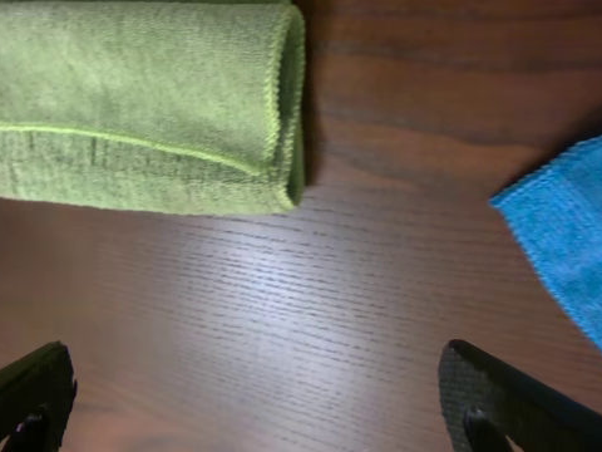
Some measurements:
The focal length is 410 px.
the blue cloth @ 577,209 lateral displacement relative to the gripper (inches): right by 4
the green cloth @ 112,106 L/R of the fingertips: left
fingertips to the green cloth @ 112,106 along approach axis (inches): 5
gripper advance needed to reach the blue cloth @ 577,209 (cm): 6
